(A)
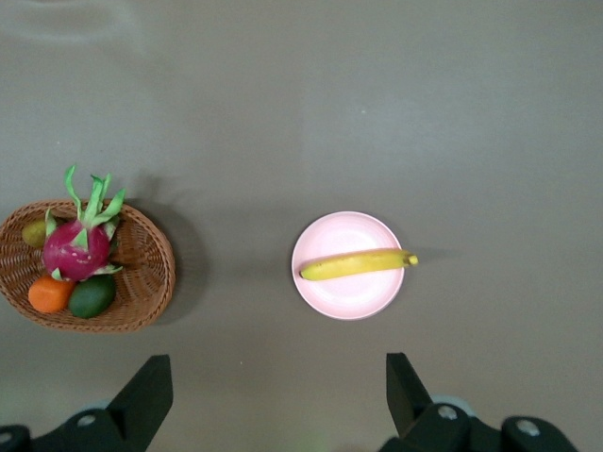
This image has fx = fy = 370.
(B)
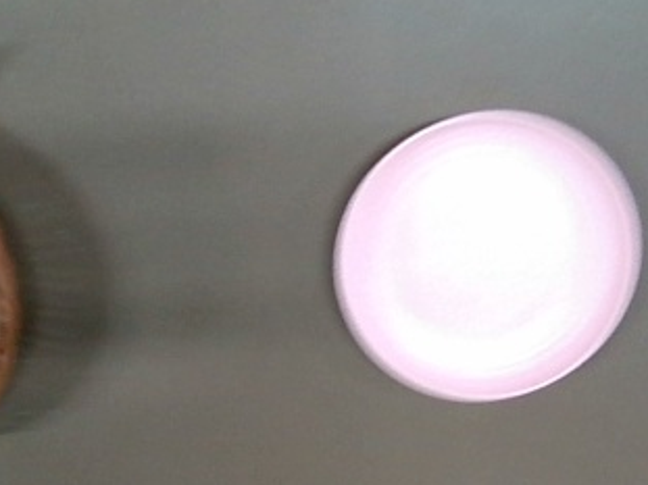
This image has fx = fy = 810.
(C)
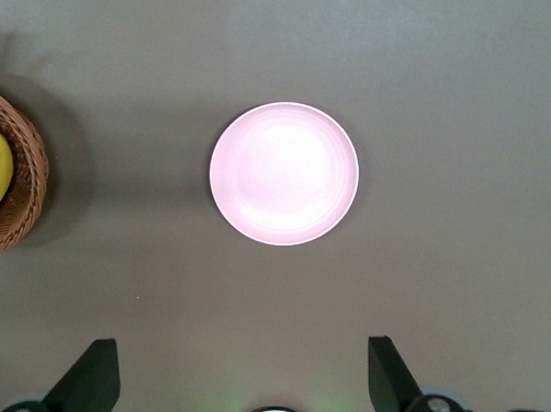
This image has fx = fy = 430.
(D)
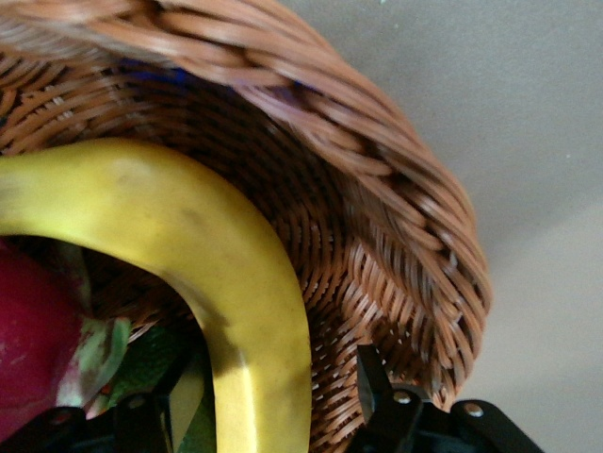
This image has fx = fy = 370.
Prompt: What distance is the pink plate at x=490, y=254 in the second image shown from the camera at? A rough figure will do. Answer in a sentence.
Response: The picture puts the pink plate at x=490, y=254 in the second image shown at a depth of 537 millimeters.

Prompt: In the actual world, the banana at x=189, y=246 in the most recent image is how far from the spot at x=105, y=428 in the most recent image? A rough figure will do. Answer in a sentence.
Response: The 3D distance between the banana at x=189, y=246 in the most recent image and the spot at x=105, y=428 in the most recent image comes to 58 millimeters.

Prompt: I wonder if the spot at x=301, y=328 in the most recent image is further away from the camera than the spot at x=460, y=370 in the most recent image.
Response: Yes

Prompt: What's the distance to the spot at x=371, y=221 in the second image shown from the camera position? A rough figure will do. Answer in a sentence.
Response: Seen from the camera, the spot at x=371, y=221 in the second image shown lies at a depth of 530 millimeters.

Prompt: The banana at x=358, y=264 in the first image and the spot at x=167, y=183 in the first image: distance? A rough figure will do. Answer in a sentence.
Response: As the crow flies, the banana at x=358, y=264 in the first image to the spot at x=167, y=183 in the first image is 376 millimeters.

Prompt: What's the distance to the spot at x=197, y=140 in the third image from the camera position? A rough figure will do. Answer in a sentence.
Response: The distance from the camera to the spot at x=197, y=140 in the third image is 564 millimeters.

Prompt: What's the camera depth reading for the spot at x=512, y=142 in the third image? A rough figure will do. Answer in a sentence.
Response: The spot at x=512, y=142 in the third image lies at roughly 566 millimeters from the camera.

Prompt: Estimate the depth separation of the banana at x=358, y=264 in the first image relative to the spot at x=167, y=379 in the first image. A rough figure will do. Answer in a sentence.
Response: Taking the spot at x=167, y=379 in the first image as the reference, the banana at x=358, y=264 in the first image is farther away by 460 millimeters.

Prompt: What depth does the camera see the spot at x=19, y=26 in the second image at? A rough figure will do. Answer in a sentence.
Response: The z-distance from the camera to the spot at x=19, y=26 in the second image is 532 millimeters.

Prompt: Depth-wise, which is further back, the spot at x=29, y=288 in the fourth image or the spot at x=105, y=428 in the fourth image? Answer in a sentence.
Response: Given the spot at x=29, y=288 in the fourth image and the spot at x=105, y=428 in the fourth image, the farther one from the lens is the spot at x=29, y=288 in the fourth image.

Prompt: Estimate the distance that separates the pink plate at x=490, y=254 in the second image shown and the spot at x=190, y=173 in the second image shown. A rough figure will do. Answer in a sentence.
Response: Taking depth into account, the pink plate at x=490, y=254 in the second image shown and the spot at x=190, y=173 in the second image shown are 207 millimeters apart.

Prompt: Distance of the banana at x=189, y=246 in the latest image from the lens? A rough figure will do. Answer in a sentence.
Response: The distance from the camera to the banana at x=189, y=246 in the latest image is 112 millimeters.

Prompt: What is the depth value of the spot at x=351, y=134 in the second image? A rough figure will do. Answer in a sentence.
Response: The distance from the camera to the spot at x=351, y=134 in the second image comes out to 535 millimeters.

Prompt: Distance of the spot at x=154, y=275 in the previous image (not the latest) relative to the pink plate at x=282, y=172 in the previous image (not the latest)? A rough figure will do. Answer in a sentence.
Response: distance from the pink plate at x=282, y=172 in the previous image (not the latest) to the spot at x=154, y=275 in the previous image (not the latest) is roughly 247 millimeters

